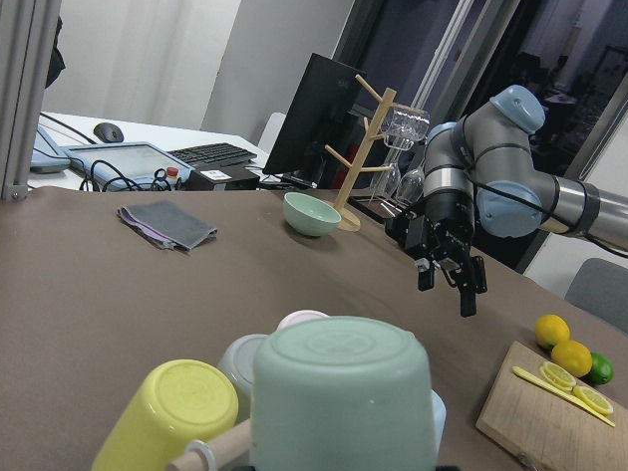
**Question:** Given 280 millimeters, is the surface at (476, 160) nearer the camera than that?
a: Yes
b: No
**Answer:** b: No

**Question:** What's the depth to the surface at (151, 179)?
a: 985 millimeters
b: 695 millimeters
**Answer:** a: 985 millimeters

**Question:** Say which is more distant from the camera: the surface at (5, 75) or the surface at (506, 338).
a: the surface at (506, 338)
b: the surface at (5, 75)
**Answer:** a: the surface at (506, 338)

